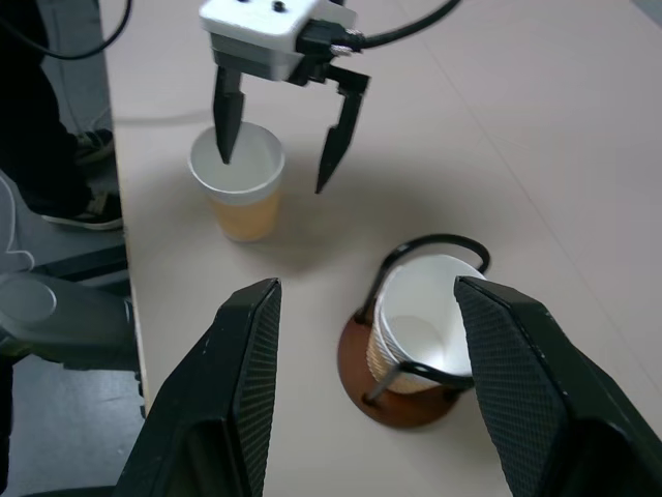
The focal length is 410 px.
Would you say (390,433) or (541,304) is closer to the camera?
(541,304)

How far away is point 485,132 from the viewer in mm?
451

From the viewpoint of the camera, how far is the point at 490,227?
1.291 feet

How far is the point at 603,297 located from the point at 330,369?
25.4 cm

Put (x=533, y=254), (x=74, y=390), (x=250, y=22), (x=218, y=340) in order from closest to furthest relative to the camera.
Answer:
(x=218, y=340), (x=250, y=22), (x=533, y=254), (x=74, y=390)

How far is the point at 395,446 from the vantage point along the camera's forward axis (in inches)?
11.70

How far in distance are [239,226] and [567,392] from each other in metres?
0.301

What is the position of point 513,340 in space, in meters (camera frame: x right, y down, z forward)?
(0.034, 0.016, 0.073)

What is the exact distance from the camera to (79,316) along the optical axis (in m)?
0.425

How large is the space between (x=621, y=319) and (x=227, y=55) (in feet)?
1.243

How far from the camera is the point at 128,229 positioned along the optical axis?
379 mm

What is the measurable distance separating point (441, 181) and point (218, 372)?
1.265 ft

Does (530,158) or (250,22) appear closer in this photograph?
(250,22)

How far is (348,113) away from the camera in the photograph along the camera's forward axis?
258 millimetres

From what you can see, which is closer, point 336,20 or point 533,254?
point 336,20

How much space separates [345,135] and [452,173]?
0.636 ft

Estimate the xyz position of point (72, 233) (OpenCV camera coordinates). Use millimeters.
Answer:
(-718, -44, 1149)

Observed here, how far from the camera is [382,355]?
25.1 centimetres

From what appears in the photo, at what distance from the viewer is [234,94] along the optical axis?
0.264 meters

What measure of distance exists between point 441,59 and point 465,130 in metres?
0.118

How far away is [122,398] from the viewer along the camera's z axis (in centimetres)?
96.7

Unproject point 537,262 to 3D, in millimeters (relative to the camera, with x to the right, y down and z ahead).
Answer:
(197, 13, 378)

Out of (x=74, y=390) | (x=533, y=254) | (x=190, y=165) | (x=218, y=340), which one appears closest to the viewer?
(x=218, y=340)
